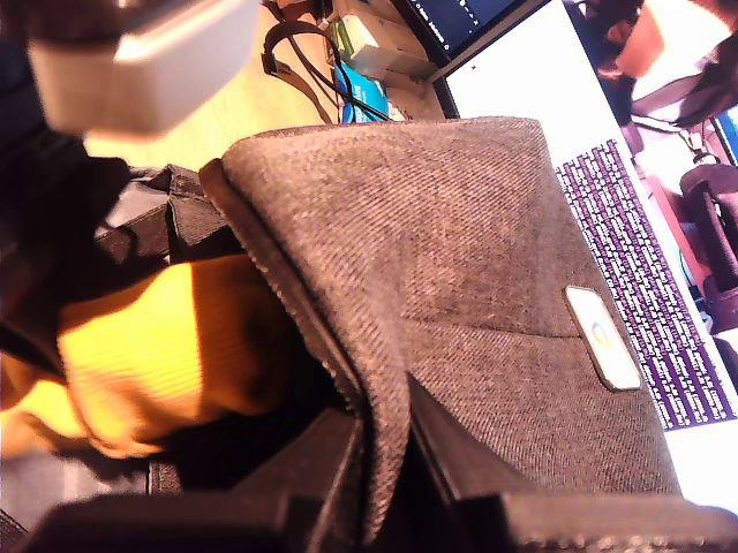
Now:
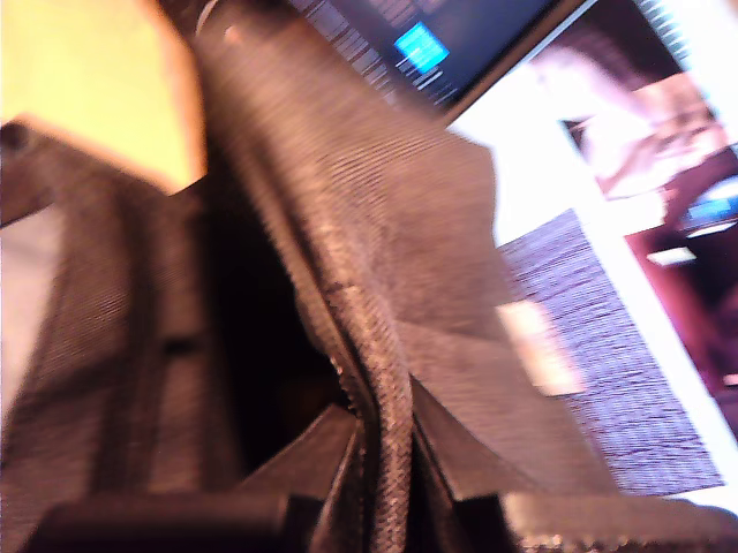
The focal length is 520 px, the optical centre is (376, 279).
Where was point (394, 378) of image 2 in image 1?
moved
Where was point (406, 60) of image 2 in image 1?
out of view
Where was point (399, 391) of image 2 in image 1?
moved
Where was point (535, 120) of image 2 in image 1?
[582, 69]
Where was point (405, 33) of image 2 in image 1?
out of view
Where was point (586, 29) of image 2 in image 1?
out of view
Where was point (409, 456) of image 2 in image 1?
on the gripper
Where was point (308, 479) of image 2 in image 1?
on the gripper
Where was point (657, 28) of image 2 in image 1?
out of view
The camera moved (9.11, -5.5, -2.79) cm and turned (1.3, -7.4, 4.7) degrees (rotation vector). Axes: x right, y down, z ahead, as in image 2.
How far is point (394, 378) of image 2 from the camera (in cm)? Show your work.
Match in image 1: it moved, so can't triangulate
Depth by eye ~ 10.0 cm
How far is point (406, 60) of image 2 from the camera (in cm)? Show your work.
Match in image 1: out of view, so can't triangulate
Depth by eye ~ 57.8 cm
